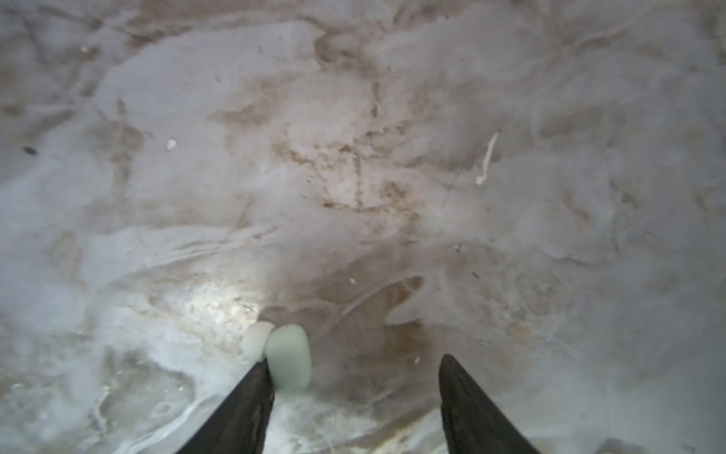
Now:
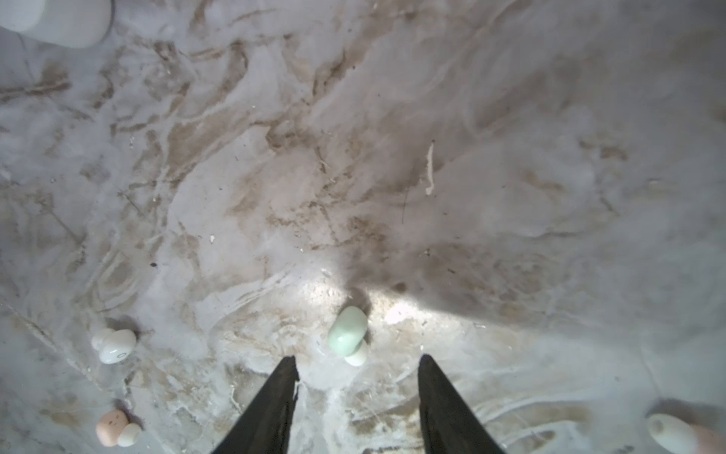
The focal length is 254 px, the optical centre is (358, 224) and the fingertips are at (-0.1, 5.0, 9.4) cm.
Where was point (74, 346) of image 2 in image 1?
out of view
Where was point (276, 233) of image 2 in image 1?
[280, 169]
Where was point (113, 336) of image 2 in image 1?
out of view
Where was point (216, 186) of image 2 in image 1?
[212, 73]
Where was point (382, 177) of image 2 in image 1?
[437, 147]
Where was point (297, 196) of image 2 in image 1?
[329, 132]
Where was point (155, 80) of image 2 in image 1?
out of view
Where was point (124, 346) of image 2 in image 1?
out of view
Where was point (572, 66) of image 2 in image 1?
[622, 113]
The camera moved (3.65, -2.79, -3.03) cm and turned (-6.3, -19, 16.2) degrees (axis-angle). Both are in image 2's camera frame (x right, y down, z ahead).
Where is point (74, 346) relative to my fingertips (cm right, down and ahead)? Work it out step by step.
Match in image 1: out of view, so can't triangulate
Depth by eye ~ 17.7 cm
Right of the camera ~ -19.9 cm
Down from the camera ~ 8.0 cm
From the fingertips = (right, down, depth) - fingertips = (-19.9, 8.0, 17.7) - (-0.1, 5.0, 9.4) = (-19.8, 3.0, 8.3) cm
Would the fingertips close on that exact spot? no
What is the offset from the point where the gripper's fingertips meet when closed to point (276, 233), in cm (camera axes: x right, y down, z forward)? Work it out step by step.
Match in image 1: (280, 169)
Lens distortion: small
Corrected for the turn = (280, 169) rotated by (6.3, 19, -16.2) degrees = (349, 155)
Parallax in y = 155 - 233 = -78 px
Pixels from centre = 155 - 224 = -69 px
Depth = (focal length * move down - pixels from centre * move ahead) / parallax = (254 * (-2.79) - (-69) * (-3.03)) / (-78) = (-708.66 - 209.07) / (-78) = -917.73 / (-78) = 11.8 cm
Right of the camera = (x - centre x) * depth / focal length = (276 - 358) * 11.8 / 254 = -3.8 cm
Down from the camera = (y - centre y) * depth / focal length = (233 - 224) * 11.8 / 254 = 0.4 cm
From the fingertips = (right, down, depth) - fingertips = (-3.8, 0.4, 11.8) - (-0.1, 5.0, 9.4) = (-3.7, -4.6, 2.4) cm
Would the fingertips close on that exact spot? no
